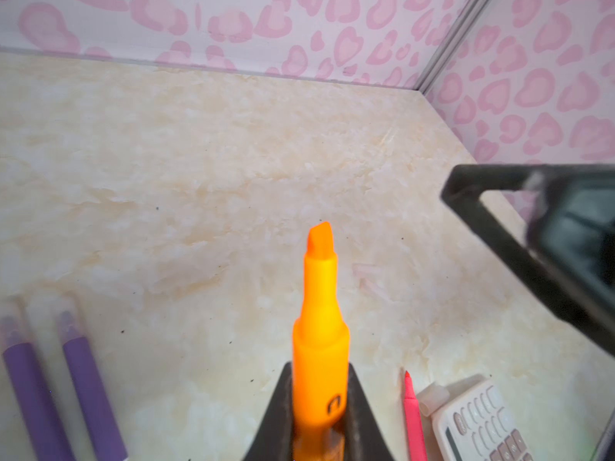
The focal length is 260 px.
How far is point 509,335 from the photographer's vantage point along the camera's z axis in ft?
1.23

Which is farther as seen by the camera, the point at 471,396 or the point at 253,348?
the point at 471,396

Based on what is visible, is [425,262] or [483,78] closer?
[425,262]

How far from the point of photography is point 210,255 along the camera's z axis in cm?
29.0

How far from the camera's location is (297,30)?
495 millimetres

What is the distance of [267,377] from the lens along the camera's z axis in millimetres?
249

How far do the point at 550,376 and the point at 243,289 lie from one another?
1.473 feet

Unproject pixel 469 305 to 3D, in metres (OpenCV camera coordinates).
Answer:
(0.241, 0.105, 0.376)

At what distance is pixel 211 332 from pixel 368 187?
31.2 centimetres

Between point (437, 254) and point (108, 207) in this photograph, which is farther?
point (437, 254)

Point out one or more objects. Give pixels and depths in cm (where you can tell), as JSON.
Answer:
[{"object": "loose clear cap", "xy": [432, 398]}, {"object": "pink pen", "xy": [412, 415], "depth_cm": 26.3}, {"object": "orange pen", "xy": [321, 319], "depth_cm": 6.3}]

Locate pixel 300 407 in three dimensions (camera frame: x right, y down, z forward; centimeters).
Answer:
(-0.2, 4.2, 6.6)

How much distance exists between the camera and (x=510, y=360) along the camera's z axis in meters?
0.35

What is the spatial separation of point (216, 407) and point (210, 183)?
0.23 meters

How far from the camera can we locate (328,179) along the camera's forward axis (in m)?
0.41

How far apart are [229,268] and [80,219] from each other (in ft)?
0.50

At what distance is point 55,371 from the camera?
0.21 m

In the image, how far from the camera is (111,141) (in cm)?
32.2
